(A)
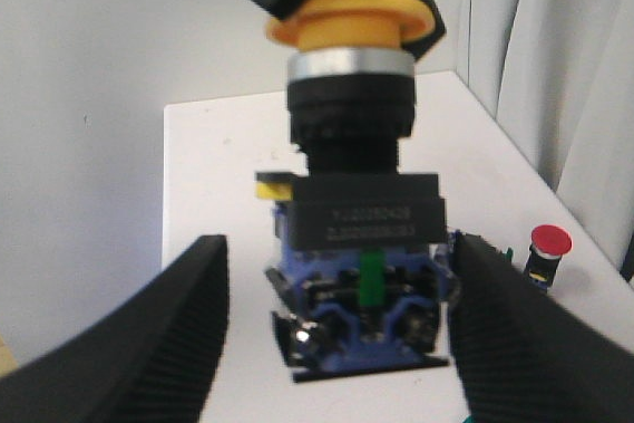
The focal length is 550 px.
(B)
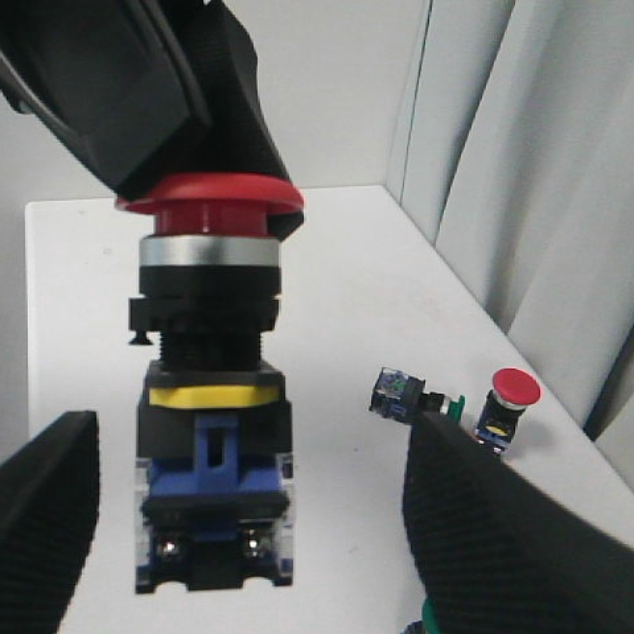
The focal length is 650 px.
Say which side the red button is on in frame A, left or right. right
